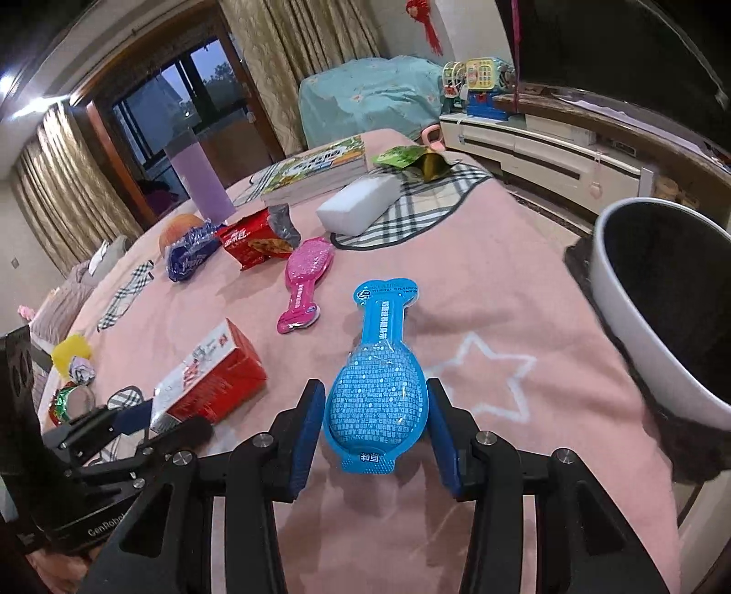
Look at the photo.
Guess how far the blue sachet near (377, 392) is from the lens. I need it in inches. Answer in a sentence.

Looking through the camera, the blue sachet near (377, 392) is about 4.1 in away.

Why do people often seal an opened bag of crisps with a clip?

Sealing the bag keeps out moist air, so the crisps stay crunchy for longer.

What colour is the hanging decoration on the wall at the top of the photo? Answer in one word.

Red

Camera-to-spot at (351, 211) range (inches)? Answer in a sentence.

The estimated depth of the spot at (351, 211) from the camera is 9.2 in.

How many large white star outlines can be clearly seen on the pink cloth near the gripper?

There is one clear star outline on the pink cloth.

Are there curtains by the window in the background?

Yes, patterned curtains hang beside the window.

